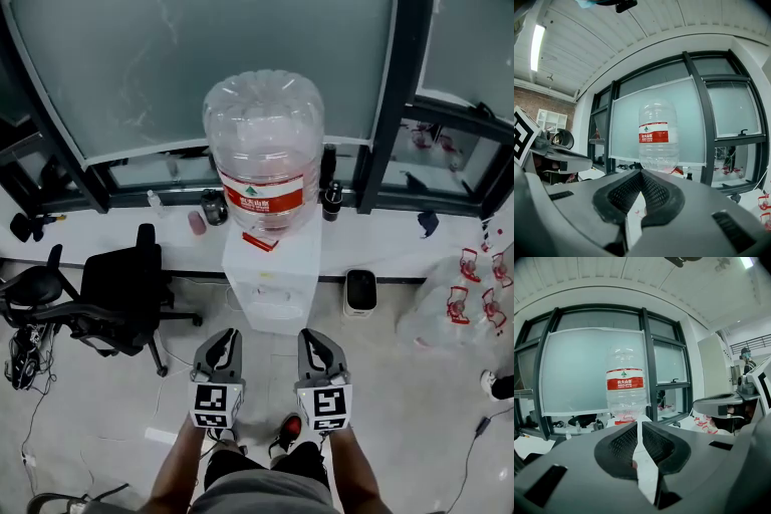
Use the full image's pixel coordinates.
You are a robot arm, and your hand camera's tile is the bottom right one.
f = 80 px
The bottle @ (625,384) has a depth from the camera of 0.349 m.
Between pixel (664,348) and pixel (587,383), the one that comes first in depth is pixel (587,383).
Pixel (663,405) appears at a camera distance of 1.534 m.
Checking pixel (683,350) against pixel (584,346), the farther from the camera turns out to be pixel (683,350).
